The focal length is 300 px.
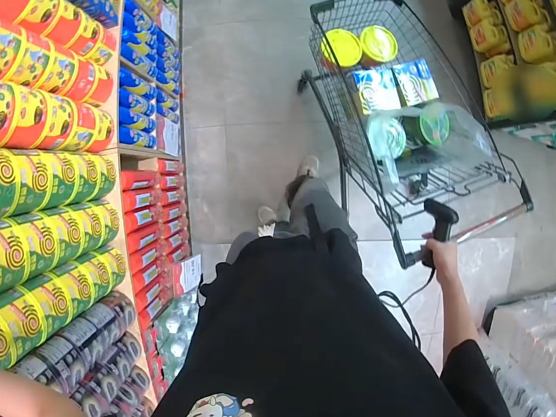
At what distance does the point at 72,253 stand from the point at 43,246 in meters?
0.115

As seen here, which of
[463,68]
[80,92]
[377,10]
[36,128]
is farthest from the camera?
[463,68]

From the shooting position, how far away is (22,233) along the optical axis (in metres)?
0.420

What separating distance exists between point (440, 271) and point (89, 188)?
863mm

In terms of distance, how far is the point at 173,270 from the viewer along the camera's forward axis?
1.209 metres

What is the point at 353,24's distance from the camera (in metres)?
0.957

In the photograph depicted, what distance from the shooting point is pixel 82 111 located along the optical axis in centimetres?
62.5

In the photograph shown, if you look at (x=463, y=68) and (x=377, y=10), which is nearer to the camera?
(x=377, y=10)

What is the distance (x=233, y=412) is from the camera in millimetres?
213

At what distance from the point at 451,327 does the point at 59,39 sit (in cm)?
108.9

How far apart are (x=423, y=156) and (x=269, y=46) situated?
1.023 meters

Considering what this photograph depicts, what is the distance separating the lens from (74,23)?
1.772ft

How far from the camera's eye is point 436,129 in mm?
909

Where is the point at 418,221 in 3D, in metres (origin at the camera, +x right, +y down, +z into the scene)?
(0.350, 0.025, 0.695)

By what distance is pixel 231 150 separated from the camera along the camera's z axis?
62.48 inches

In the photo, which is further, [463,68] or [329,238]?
[463,68]

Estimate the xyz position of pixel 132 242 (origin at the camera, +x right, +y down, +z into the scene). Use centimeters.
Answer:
(-44.8, 10.1, 85.3)

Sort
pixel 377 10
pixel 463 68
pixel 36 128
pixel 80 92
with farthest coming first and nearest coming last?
pixel 463 68
pixel 377 10
pixel 80 92
pixel 36 128

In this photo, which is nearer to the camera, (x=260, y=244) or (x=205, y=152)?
(x=260, y=244)

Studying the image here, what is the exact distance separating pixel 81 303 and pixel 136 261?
0.291m

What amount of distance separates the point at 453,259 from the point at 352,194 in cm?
94.4

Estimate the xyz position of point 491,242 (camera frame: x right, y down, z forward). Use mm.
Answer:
(1414, 170, 1605)

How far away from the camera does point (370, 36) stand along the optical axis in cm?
94.5
